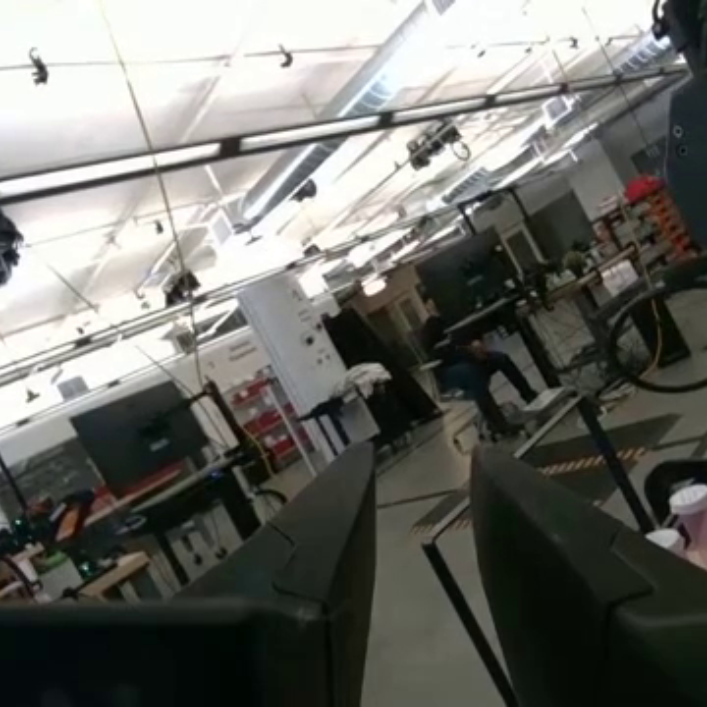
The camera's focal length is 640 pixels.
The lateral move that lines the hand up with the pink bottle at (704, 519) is 22.4 cm to the right.
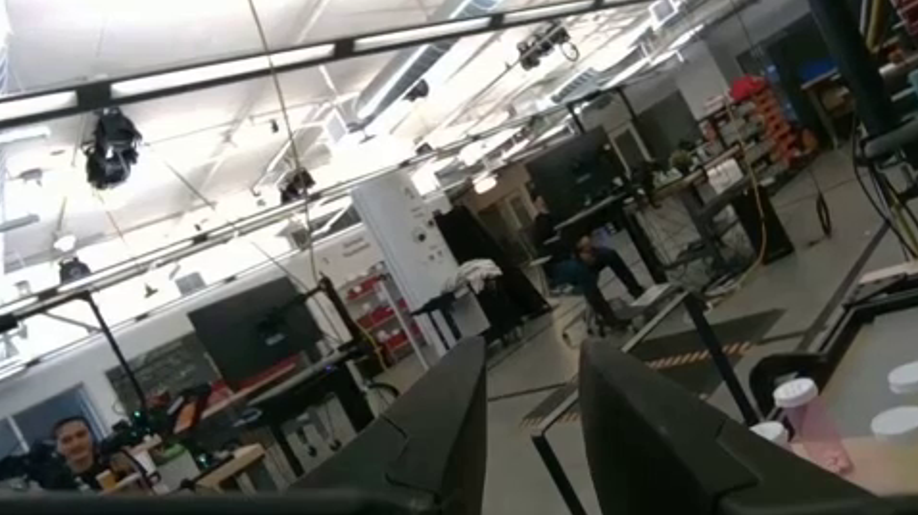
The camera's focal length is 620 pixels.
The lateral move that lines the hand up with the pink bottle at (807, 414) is 21.3 cm to the right.
